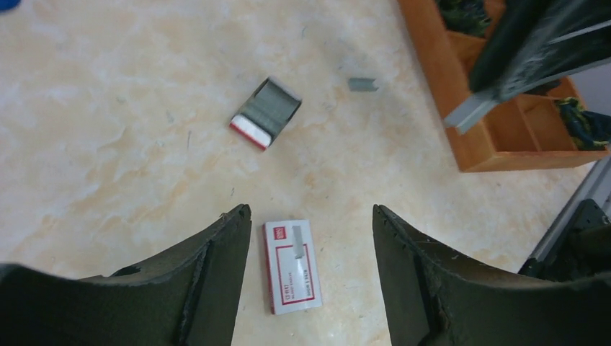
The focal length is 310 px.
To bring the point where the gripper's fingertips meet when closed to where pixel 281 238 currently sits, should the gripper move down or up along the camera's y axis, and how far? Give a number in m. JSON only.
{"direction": "down", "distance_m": 0.032}

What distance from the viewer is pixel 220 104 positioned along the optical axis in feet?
0.917

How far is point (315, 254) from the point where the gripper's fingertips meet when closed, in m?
0.125

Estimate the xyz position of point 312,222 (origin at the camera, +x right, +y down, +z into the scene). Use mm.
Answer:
(1, 43, 273)

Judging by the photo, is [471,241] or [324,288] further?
[471,241]

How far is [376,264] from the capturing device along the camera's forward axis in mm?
283

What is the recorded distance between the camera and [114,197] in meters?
0.219

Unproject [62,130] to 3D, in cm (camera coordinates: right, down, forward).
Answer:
(-17.9, -3.1, 22.1)

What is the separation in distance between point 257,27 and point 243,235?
269 mm

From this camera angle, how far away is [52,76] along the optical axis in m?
0.232

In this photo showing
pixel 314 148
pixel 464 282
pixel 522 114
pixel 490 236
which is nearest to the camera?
pixel 464 282

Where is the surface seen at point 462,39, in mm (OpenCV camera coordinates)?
(199, -175, 405)

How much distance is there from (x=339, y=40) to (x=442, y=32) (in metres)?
0.132

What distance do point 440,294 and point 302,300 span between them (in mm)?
178

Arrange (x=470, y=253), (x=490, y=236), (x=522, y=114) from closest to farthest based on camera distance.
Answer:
(x=470, y=253)
(x=490, y=236)
(x=522, y=114)

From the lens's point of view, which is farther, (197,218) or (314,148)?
(314,148)

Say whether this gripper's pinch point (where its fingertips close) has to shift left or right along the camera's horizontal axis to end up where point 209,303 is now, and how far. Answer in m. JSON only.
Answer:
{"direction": "left", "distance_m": 0.029}

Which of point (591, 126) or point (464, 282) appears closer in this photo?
point (464, 282)

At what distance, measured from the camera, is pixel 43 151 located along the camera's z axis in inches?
8.35

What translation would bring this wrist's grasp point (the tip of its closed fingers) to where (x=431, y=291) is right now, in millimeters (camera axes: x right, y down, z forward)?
(30, 11, -71)

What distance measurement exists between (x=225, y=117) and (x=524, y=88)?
222 millimetres

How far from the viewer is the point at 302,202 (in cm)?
27.7

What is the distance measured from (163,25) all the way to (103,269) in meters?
0.217

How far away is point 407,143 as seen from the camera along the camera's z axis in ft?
1.171

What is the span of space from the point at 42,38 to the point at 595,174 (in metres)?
0.734

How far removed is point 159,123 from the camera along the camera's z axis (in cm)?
25.1

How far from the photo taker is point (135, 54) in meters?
0.264
